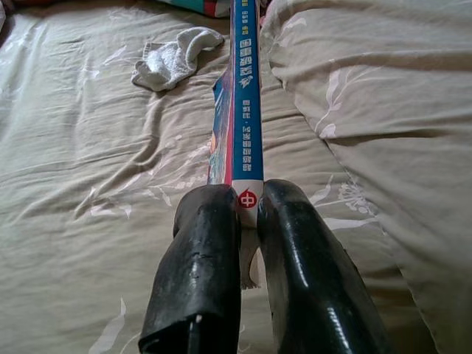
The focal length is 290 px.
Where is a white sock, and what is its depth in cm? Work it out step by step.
Position in the image: (172, 57)
Opposite edges: (134, 84), (211, 29)
Span in pixels = √((211 - 134)² + (84 - 29)²) = 95 px
True span ≈ 20.7 cm
Depth = focal length · true span / span in pixels = 290 · 20.7 / 95 = 63.2 cm
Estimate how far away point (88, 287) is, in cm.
35.5
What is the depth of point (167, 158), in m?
0.476
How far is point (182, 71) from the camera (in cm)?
59.8
